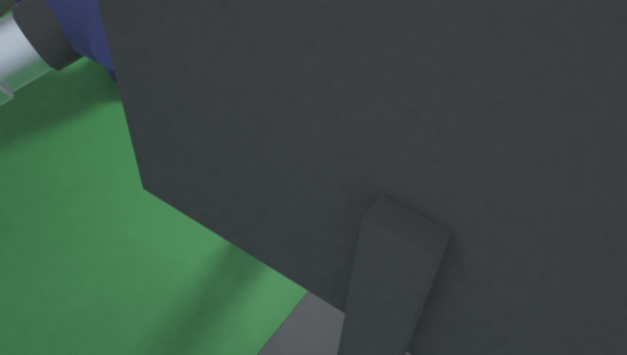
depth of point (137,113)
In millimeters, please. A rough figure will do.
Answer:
535 millimeters.
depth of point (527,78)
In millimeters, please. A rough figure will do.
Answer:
285 millimeters.
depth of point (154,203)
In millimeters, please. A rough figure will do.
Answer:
746 millimeters.
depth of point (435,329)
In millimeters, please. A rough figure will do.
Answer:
465 millimeters.
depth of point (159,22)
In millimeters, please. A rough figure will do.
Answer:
431 millimeters.
